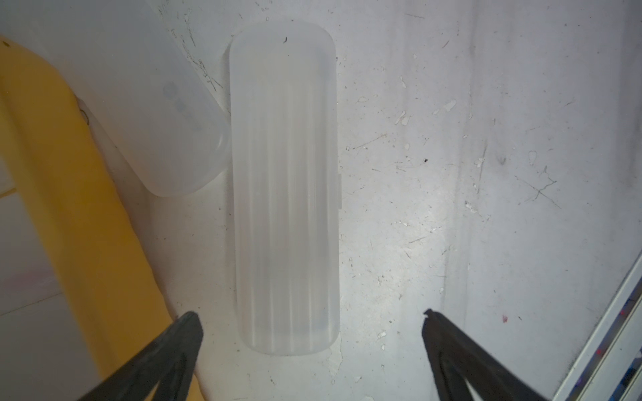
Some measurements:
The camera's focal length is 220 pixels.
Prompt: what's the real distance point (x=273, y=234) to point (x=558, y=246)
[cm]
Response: Around 22.2cm

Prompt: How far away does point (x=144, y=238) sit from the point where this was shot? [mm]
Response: Around 178mm

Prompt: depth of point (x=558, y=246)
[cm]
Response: Around 17.5cm

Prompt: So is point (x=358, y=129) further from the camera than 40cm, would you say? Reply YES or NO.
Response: NO

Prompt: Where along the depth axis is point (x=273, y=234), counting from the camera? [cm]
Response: Around 17.7cm

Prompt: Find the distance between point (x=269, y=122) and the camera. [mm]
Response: Around 172mm

